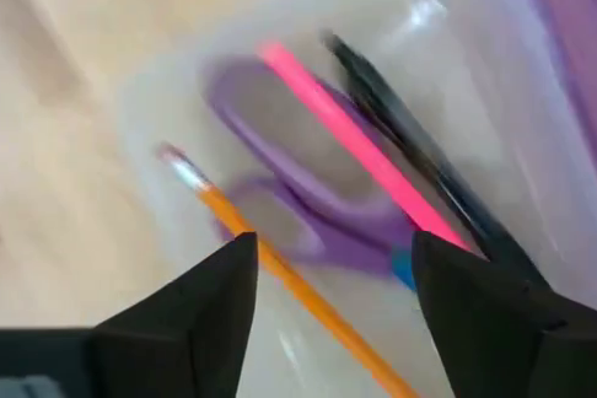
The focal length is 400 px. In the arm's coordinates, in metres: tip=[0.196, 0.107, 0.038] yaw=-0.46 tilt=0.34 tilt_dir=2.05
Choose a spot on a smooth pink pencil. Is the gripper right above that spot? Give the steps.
Smooth pink pencil: at (361, 154)
Spot straight below the gripper: (354, 212)
Gap right in the image ≈ 0.002 m
Gap up in the image ≈ 0.022 m
Image right, in the arm's axes = (cos(yaw), sin(yaw)) = (cos(-0.46), sin(-0.46)) = (0.896, -0.444)
Image up, in the arm's axes = (-sin(yaw), cos(yaw)) = (0.444, 0.896)
Move = gap right · image right + gap up · image up = 0.002 · (0.896, -0.444) + 0.022 · (0.444, 0.896) = (0.012, 0.019) m
Goal = tip + move = (0.196, 0.107) + (0.012, 0.019) = (0.208, 0.126) m
Distance to move = √(0.012² + 0.019²) = 0.022 m
Lined up (within 0.02 m)? 0.022 ≥ 0.02, so no
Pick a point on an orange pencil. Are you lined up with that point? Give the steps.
Orange pencil: at (270, 268)
Spot straight below the gripper: (354, 212)
Gap right in the image ≈ -0.034 m
Gap up in the image ≈ -0.028 m
Image right, in the arm's axes = (cos(yaw), sin(yaw)) = (cos(-0.46), sin(-0.46)) = (0.896, -0.444)
Image up, in the arm's axes = (-sin(yaw), cos(yaw)) = (0.444, 0.896)
Move = gap right · image right + gap up · image up = -0.034 · (0.896, -0.444) + (-0.028) · (0.444, 0.896) = (-0.043, -0.010) m
Goal = tip + move = (0.196, 0.107) + (-0.043, -0.010) = (0.153, 0.097) m
Distance to move = √((-0.043)² + (-0.010)²) = 0.044 m
Lined up (within 0.02 m)? 0.044 ≥ 0.02, so no
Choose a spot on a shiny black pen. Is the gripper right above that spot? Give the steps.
Shiny black pen: at (417, 159)
Spot straight below the gripper: (354, 212)
Gap right in the image ≈ 0.021 m
Gap up in the image ≈ 0.020 m
Image right, in the arm's axes = (cos(yaw), sin(yaw)) = (cos(-0.46), sin(-0.46)) = (0.896, -0.444)
Image up, in the arm's axes = (-sin(yaw), cos(yaw)) = (0.444, 0.896)
Move = gap right · image right + gap up · image up = 0.021 · (0.896, -0.444) + 0.020 · (0.444, 0.896) = (0.028, 0.009) m
Goal = tip + move = (0.196, 0.107) + (0.028, 0.009) = (0.224, 0.116) m
Distance to move = √(0.028² + 0.009²) = 0.029 m
Lined up (within 0.02 m)? 0.029 ≥ 0.02, so no
